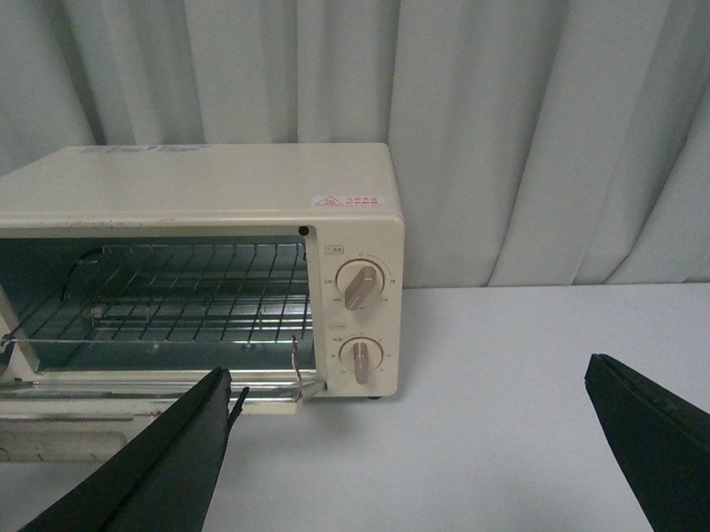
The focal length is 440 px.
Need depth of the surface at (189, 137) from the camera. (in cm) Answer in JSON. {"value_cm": 49.1}
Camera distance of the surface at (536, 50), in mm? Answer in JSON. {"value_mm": 441}
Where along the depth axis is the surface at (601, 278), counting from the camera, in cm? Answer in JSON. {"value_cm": 59.9}
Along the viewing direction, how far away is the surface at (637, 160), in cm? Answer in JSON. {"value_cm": 49.5}
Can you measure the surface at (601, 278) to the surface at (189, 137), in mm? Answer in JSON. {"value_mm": 557}
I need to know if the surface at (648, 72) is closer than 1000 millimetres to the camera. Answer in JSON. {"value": true}
